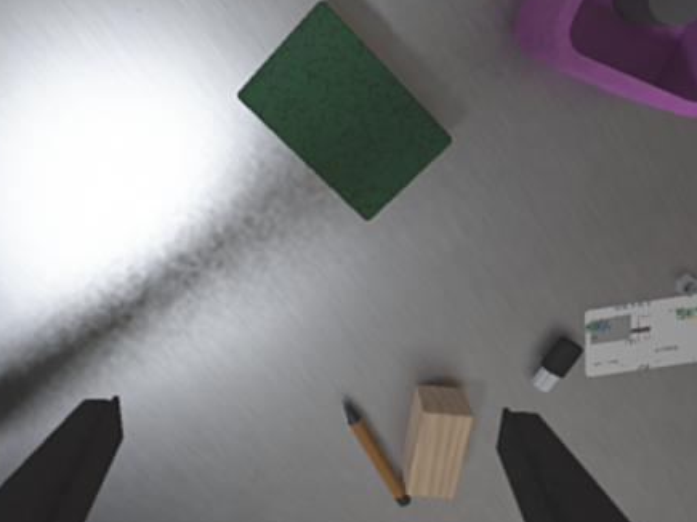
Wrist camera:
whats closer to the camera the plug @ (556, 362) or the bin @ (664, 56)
the bin
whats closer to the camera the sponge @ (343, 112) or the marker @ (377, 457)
the sponge
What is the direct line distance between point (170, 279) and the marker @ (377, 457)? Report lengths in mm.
202 millimetres
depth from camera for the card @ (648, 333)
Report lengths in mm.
464 millimetres
